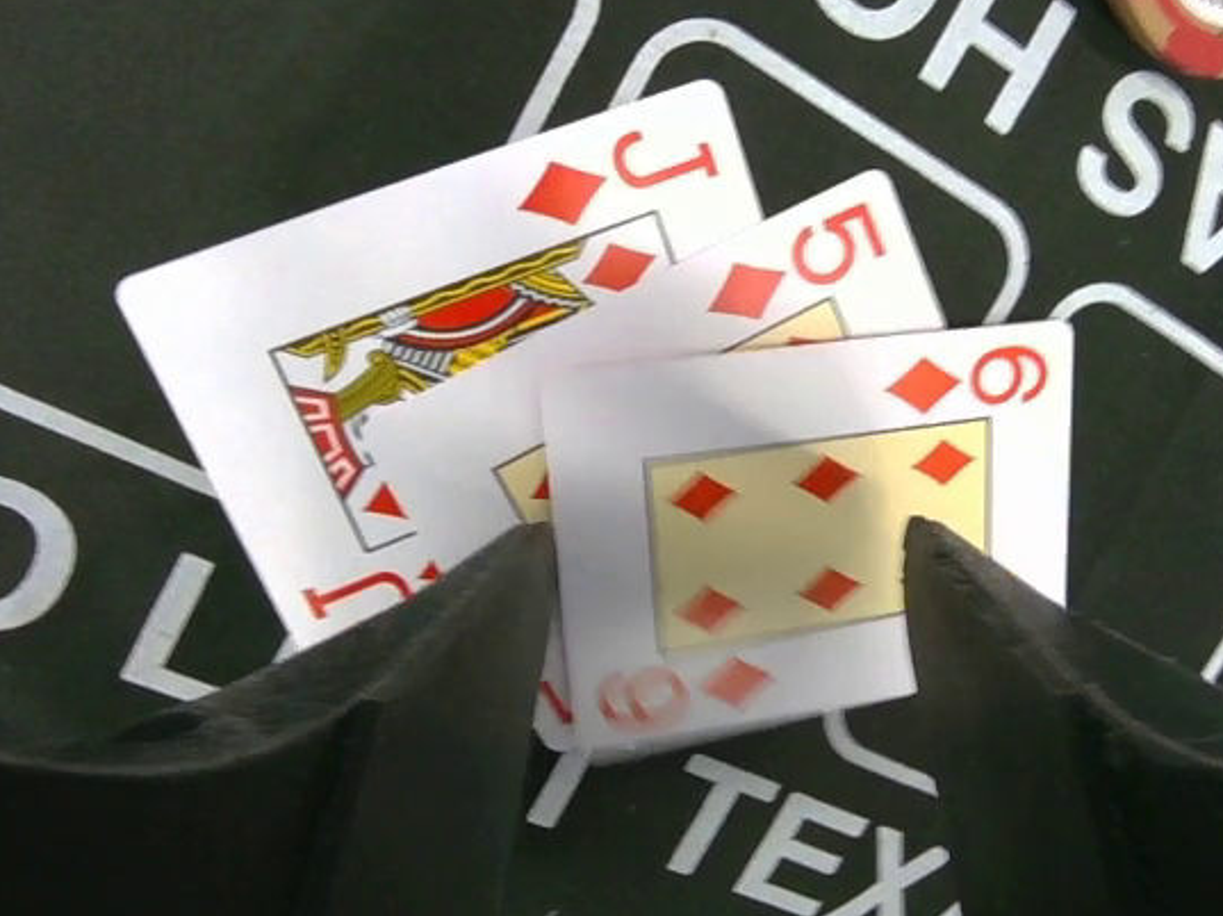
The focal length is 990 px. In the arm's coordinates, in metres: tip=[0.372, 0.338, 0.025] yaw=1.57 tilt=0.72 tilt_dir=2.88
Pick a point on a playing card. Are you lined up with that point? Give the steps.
Playing card: pixel (745, 465)
Where the gripper would land if lowered vertically: (700, 578)
Error right in the image ≈ 0.007 m
Error up in the image ≈ 0.019 m
Image right, in the arm's axes = (cos(yaw), sin(yaw)) = (cos(1.57), sin(1.57)) = (0.001, 1.000)
Image up, in the arm's axes = (-sin(yaw), cos(yaw)) = (-1.000, 0.001)
Move = error right · image right + error up · image up = 0.007 · (0.001, 1.000) + 0.019 · (-1.000, 0.001) = (-0.019, 0.007) m
New position = tip + move = (0.372, 0.338) + (-0.019, 0.007) = (0.353, 0.345) m
Length of the move = √((-0.019)² + 0.007²) = 0.02025 m
Lined up (within 0.02 m)? 0.02025 ≥ 0.02, so no
